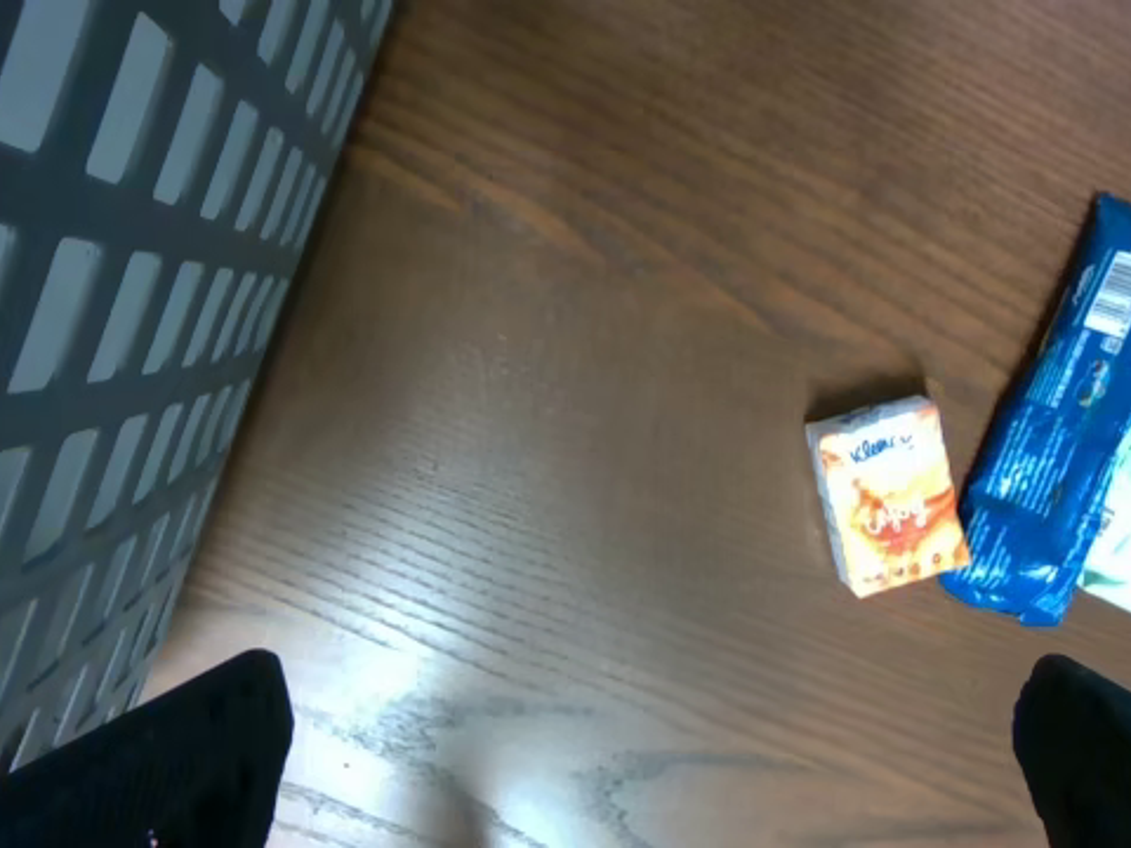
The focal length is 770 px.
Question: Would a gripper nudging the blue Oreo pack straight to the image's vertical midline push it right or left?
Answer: left

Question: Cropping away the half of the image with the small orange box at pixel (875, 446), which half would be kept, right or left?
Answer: left

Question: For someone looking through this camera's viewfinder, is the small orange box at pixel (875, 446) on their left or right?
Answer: right

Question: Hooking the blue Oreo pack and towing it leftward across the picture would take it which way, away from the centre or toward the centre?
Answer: toward the centre

